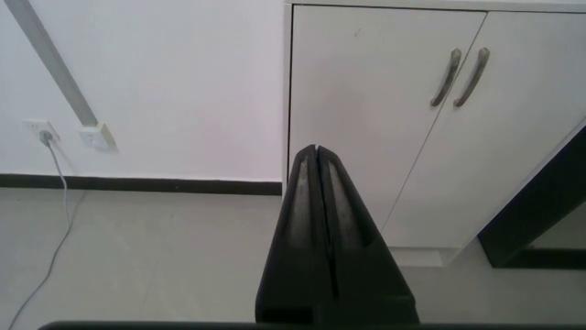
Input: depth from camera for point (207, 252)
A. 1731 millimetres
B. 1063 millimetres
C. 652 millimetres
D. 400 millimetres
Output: B
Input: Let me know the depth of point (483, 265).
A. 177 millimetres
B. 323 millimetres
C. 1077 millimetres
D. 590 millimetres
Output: C
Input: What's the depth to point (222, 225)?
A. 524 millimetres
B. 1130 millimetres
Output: B
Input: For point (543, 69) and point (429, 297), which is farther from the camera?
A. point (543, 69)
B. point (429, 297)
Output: B
